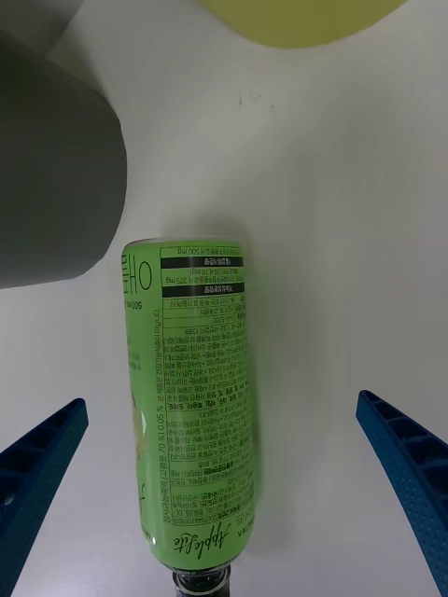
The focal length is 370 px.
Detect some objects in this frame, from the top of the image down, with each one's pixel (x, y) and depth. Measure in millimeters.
1. yellow-green round object: [278, 23]; 166 mm
2. green bottle: [185, 299]; 165 mm

